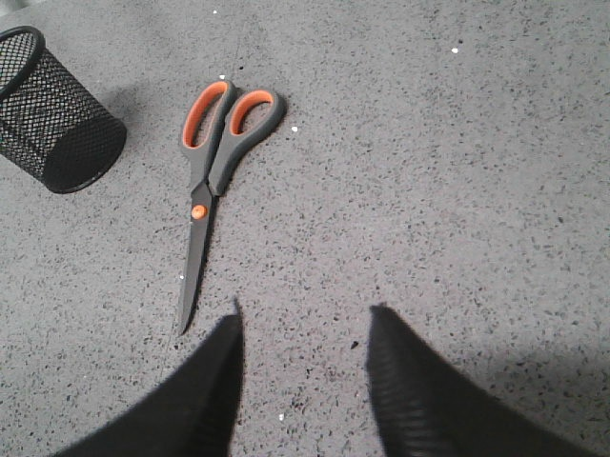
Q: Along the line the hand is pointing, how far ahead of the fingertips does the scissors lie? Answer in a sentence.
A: The fingertips would draw even with the scissors after a forward move of 9.1 inches.
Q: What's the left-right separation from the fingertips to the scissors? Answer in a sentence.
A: Seen from the wrist camera, the scissors are offset from the fingertips by 2.5 inches left.
